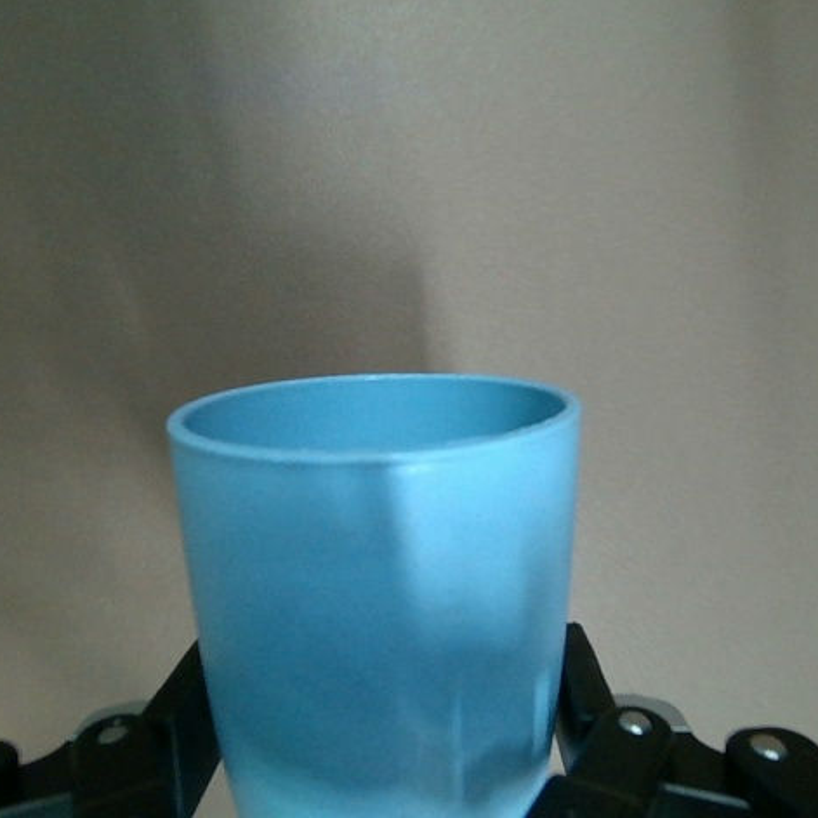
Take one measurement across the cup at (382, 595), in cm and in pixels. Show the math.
Physical span ≈ 6.6 cm
Endpoints: (193, 595), (567, 595)
Span in pixels = 567 − 193 = 374 px
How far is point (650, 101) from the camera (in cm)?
19.5
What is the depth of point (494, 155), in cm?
19.2
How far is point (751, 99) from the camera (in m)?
0.20
